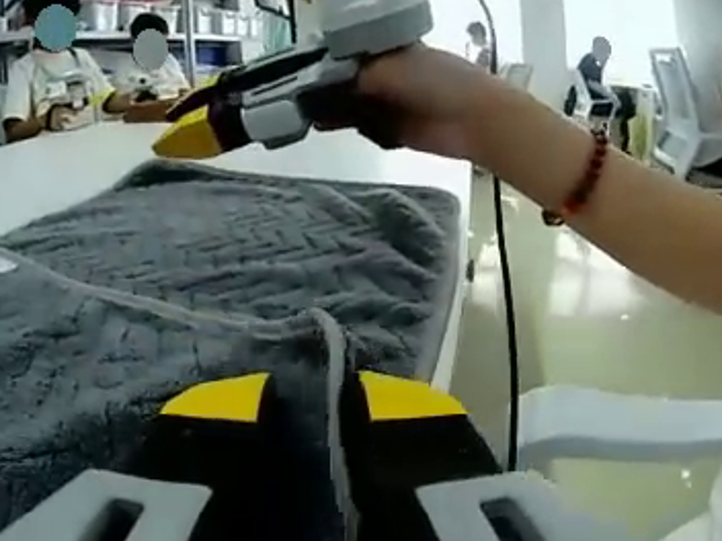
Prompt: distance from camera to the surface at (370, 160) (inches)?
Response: 19.7 inches

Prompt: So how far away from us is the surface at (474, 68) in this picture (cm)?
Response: 22.1 centimetres

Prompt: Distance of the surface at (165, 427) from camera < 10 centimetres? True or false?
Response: True

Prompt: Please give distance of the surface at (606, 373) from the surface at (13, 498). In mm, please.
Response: 1749 millimetres

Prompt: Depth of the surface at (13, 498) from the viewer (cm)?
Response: 8.0 centimetres

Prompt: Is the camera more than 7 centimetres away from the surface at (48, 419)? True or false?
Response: True

